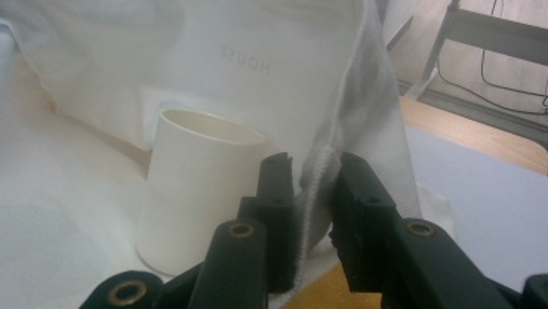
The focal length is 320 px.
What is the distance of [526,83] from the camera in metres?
1.714

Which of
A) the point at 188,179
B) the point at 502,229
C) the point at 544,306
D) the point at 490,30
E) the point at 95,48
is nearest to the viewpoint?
the point at 544,306

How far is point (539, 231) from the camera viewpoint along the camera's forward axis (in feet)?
1.023

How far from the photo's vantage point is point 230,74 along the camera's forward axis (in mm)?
226

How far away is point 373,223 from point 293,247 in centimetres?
2.2

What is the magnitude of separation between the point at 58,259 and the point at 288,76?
0.770ft

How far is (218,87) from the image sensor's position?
229mm

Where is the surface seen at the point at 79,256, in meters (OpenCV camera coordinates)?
(-0.159, 0.084, 0.264)

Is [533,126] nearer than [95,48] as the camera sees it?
No

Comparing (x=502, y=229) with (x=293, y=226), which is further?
(x=502, y=229)

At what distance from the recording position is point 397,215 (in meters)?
0.078

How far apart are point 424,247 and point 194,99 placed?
0.201m

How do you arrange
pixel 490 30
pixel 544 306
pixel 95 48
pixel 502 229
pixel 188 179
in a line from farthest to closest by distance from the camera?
pixel 490 30 > pixel 502 229 > pixel 95 48 > pixel 188 179 > pixel 544 306

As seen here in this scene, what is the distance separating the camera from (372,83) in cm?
14.5

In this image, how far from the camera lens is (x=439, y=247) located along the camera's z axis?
0.066 meters

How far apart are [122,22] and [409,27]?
237.1cm

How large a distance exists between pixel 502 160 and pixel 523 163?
2.6 cm

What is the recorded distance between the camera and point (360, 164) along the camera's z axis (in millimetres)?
107

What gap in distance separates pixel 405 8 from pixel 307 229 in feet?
7.114

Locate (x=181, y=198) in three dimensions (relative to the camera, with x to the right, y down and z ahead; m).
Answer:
(-0.055, 0.027, 0.193)

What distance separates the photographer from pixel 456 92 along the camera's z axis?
1649 mm

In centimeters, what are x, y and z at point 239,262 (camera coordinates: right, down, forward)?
(-0.7, 2.1, 6.2)

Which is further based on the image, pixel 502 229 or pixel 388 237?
pixel 502 229
